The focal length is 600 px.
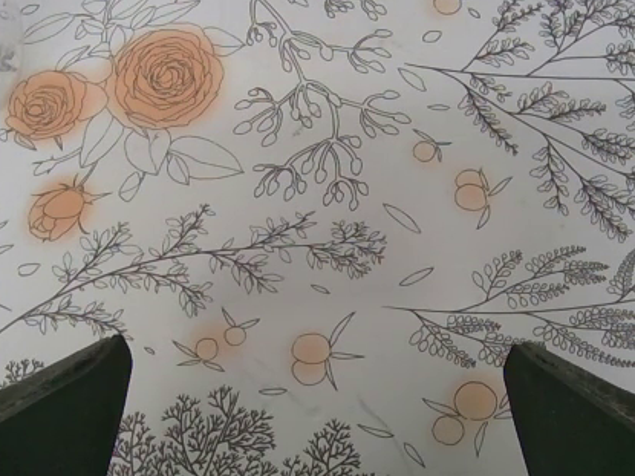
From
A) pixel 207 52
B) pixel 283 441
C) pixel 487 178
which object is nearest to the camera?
pixel 283 441

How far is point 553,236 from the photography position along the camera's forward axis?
0.578 ft

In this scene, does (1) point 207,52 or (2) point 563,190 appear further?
(1) point 207,52

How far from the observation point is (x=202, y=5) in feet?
0.700

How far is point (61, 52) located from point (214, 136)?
0.215 feet

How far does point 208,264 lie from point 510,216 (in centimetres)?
9.1

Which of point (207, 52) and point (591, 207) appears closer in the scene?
point (591, 207)

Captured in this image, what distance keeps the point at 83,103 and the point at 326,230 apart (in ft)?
0.309

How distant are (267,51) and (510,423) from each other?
0.139m

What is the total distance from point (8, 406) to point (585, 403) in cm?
9.8

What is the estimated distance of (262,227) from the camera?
0.606 ft

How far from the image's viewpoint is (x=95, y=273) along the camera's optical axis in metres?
0.184

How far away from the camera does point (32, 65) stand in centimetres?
21.1

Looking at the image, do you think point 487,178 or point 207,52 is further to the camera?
point 207,52

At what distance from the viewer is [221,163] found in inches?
7.59

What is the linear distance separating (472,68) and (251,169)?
0.078 metres

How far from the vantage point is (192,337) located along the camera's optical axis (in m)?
0.175

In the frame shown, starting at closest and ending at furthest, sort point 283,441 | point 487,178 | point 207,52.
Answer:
point 283,441 → point 487,178 → point 207,52

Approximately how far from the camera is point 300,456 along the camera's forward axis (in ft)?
0.531

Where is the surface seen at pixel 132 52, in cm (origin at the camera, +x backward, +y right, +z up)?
(-20.9, -6.3, 6.3)

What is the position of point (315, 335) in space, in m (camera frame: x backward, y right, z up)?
(-0.172, 0.000, -0.028)

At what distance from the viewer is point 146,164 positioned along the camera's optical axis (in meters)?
0.195

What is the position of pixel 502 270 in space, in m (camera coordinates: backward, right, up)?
(-0.174, 0.054, -0.009)
